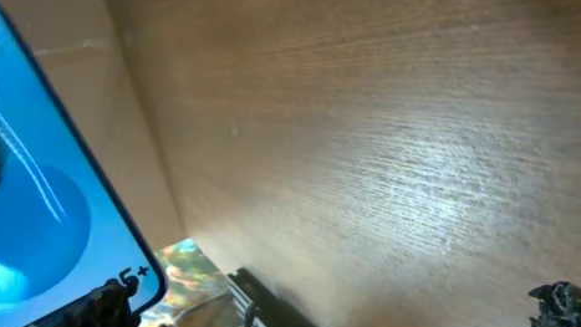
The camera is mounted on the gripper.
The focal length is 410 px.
Taking depth into account, pixel (69, 230) and pixel (513, 55) are 7 inches apart.
Pixel (567, 6) and pixel (429, 286) sit about 6 inches from each other.
In this photo, of pixel (567, 6) and pixel (529, 178), the one closer to the camera is pixel (567, 6).
From the lens, pixel (409, 61) is about 6 inches away.
Of pixel (69, 230) and pixel (513, 55), the one with the larger depth is pixel (69, 230).
The range from the camera to pixel (82, 179) is 7 inches.
The depth at pixel (429, 286) is 8 inches.
